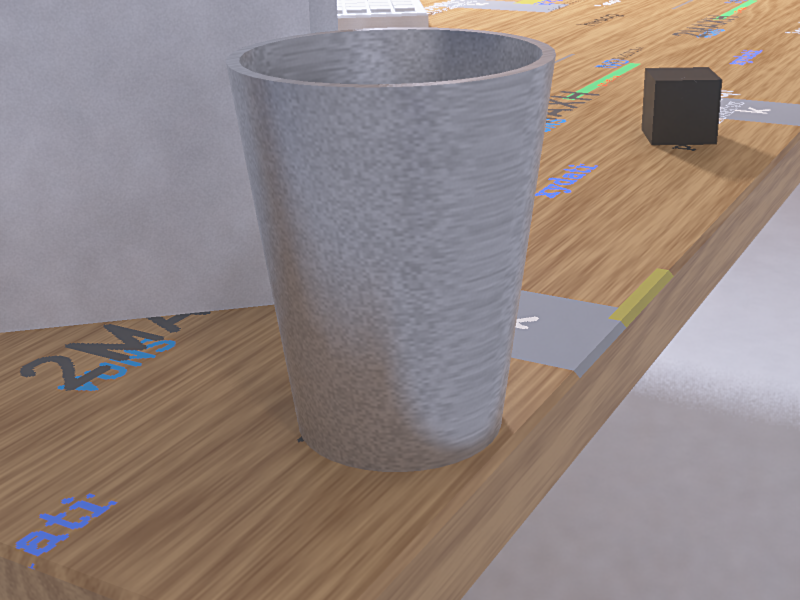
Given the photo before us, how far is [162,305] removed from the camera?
37.0 cm

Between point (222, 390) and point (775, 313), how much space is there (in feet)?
7.768

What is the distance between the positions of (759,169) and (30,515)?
0.369m

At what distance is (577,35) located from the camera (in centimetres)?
85.9

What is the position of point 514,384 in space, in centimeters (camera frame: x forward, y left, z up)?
(32.0, -3.2, -2.4)

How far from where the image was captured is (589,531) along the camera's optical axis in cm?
175.4

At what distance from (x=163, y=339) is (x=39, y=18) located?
0.334 feet

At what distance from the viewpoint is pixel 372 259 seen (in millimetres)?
250

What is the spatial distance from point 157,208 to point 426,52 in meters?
0.109

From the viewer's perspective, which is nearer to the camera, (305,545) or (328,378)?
(305,545)

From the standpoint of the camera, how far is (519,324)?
0.359m

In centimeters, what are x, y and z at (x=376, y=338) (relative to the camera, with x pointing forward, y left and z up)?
(26.0, 0.5, -0.9)

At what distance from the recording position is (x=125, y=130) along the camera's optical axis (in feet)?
1.140

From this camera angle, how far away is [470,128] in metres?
0.239

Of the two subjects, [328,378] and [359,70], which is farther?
[359,70]

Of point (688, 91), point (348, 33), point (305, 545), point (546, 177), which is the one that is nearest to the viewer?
point (305, 545)

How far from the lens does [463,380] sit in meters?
0.270
